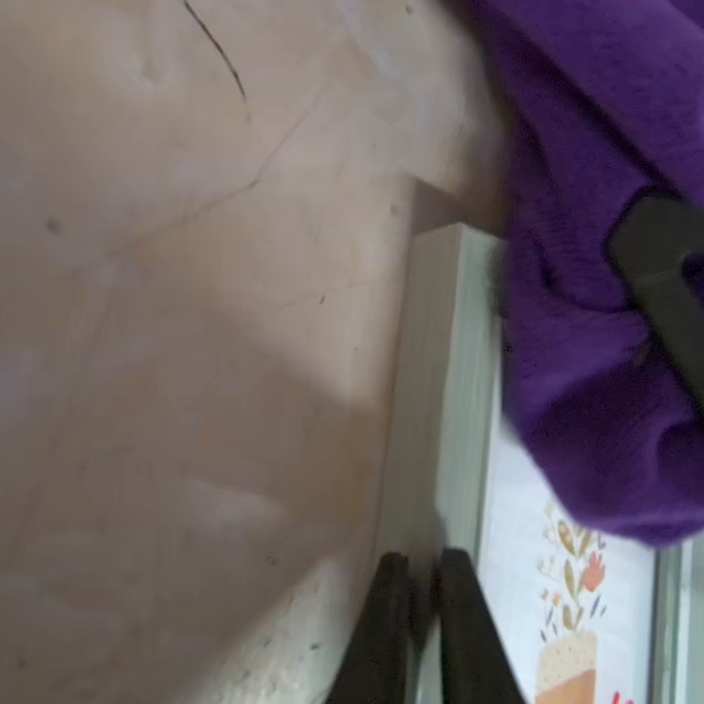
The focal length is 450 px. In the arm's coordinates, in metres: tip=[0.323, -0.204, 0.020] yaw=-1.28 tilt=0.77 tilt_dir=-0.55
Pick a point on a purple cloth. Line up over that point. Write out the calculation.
Purple cloth: at (607, 35)
Spot straight below the gripper: (385, 551)
Gap right in the image ≈ 0.034 m
Gap up in the image ≈ 0.109 m
Image right, in the arm's axes = (cos(yaw), sin(yaw)) = (cos(-1.28), sin(-1.28)) = (0.287, -0.958)
Image up, in the arm's axes = (-sin(yaw), cos(yaw)) = (0.958, 0.287)
Move = gap right * image right + gap up * image up = 0.034 * (0.287, -0.958) + 0.109 * (0.958, 0.287) = (0.114, -0.001) m
Target = tip + move = (0.323, -0.204) + (0.114, -0.001) = (0.437, -0.205) m
Length of the move = sqrt(0.114^2 + (-0.001)^2) = 0.114 m
Lined up before moving (within 0.02 m)? 0.114 >= 0.02, so no
